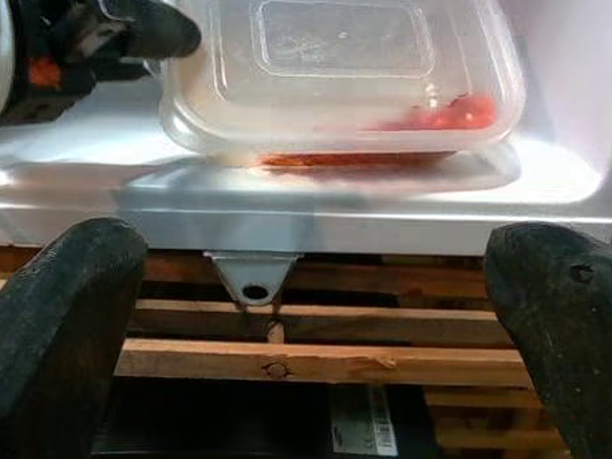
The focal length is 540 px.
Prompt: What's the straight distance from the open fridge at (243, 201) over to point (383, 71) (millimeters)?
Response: The distance is about 110 millimeters.

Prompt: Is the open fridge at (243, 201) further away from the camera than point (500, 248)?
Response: yes

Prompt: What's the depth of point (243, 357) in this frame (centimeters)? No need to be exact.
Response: It's 24 centimeters away.

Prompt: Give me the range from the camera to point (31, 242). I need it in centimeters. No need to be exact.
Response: Estimated at 26 centimeters.

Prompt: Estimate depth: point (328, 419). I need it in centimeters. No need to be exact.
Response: Its depth is about 35 centimeters.

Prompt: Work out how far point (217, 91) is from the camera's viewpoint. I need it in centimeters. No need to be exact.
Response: That's 27 centimeters.

